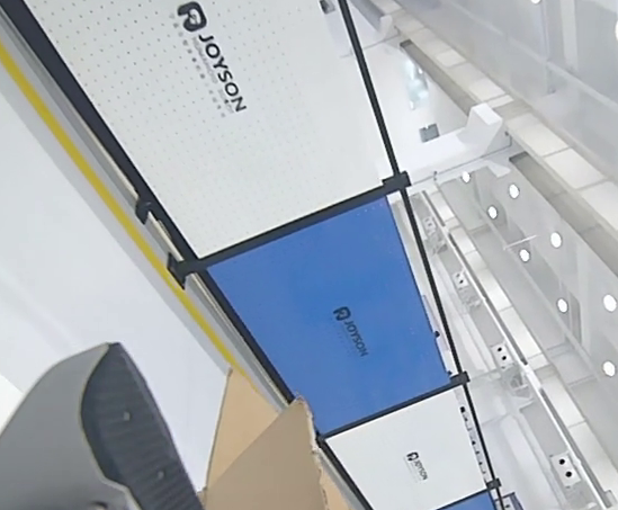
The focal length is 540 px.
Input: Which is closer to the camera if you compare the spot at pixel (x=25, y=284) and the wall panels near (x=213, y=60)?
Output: The spot at pixel (x=25, y=284) is closer to the camera.
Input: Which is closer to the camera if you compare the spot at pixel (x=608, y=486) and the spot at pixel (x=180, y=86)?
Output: The spot at pixel (x=180, y=86) is closer to the camera.
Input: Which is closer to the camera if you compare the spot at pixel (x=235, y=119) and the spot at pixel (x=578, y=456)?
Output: The spot at pixel (x=235, y=119) is closer to the camera.
